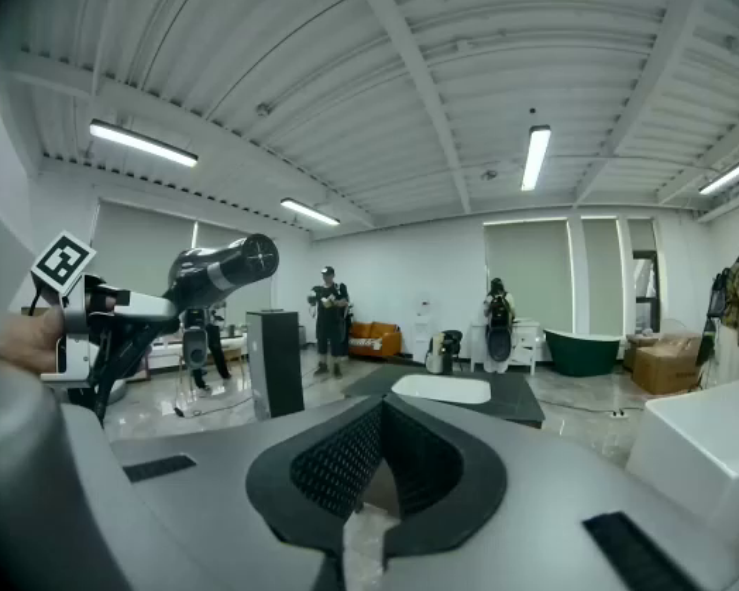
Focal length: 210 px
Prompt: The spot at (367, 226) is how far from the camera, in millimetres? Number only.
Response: 4427

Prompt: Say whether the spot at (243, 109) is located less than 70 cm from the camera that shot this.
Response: No

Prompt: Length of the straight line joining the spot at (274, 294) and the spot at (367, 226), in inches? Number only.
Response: 99.1

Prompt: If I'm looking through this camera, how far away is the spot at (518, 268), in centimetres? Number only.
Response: 321.6

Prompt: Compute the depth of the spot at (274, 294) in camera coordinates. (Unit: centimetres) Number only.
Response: 459.1

